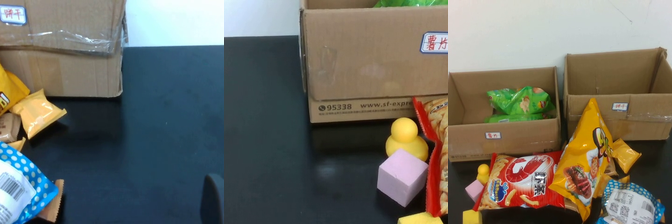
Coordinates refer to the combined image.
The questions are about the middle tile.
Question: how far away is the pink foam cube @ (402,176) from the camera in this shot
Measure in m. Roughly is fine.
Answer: Maybe 0.36 m.

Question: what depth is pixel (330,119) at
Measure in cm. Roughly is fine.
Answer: The camera is 45 cm from pixel (330,119).

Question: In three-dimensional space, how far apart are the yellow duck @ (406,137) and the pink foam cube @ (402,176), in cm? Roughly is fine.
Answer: They're about 6 cm apart.

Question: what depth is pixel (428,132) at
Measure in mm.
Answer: It's roughly 390 mm from the lens.

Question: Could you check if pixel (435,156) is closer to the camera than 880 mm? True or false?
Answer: true

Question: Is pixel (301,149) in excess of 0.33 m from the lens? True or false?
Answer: true

